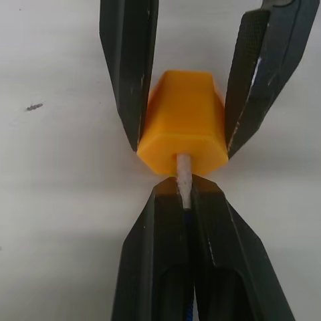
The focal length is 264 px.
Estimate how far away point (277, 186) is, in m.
0.100
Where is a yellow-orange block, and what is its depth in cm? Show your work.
Position in the image: (182, 123)
Edge pixels: (145, 123), (224, 122)
Apparent span = sqrt((224 - 145)^2 + (123 - 122)^2) = 79 px
Physical span: about 2.8 cm
Depth = focal length * physical span / apparent span = 264 * 2.8 / 79 = 9.4 cm
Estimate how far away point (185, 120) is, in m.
0.086
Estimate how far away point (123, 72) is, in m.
0.075
